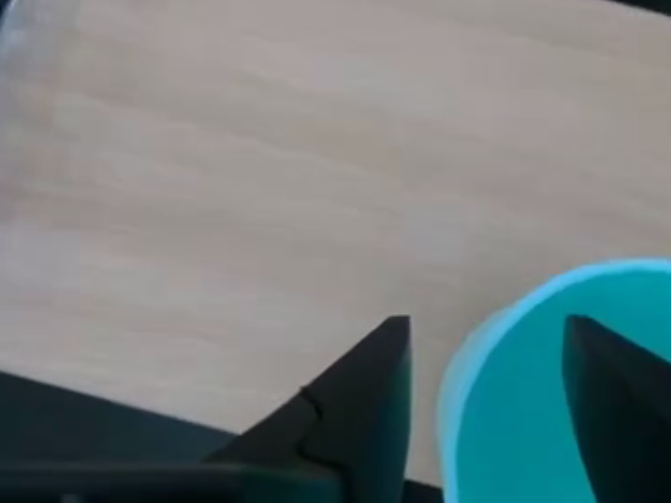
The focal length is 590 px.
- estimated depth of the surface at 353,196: 22 cm
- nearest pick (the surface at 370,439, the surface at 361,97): the surface at 370,439
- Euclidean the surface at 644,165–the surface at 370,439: 18 cm
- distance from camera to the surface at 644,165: 20 cm
